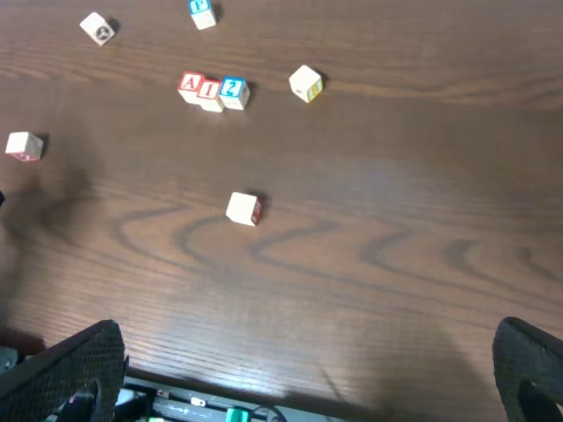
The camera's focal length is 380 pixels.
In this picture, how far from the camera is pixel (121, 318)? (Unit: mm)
It's roughly 472 mm from the lens.
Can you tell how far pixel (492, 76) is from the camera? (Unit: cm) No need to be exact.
48 cm, roughly.
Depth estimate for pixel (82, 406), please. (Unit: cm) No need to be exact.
Estimated at 9 cm.
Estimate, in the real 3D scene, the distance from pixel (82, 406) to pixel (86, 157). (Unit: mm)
535 mm or so.
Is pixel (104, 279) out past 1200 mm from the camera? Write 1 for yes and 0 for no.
0
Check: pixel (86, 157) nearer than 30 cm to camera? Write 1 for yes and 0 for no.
0
